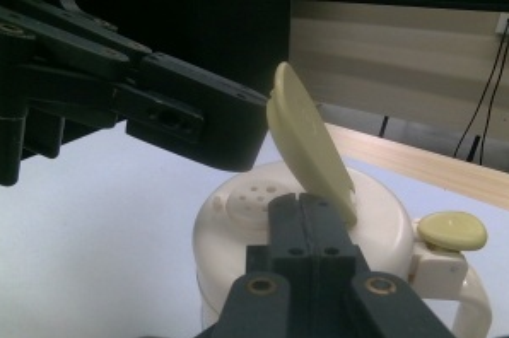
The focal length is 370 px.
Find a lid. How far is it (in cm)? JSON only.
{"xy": [245, 219], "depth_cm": 11.0}
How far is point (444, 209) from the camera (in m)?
0.31
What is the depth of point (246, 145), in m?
0.11
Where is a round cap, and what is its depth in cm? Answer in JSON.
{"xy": [451, 231], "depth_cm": 12.4}
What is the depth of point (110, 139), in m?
0.46
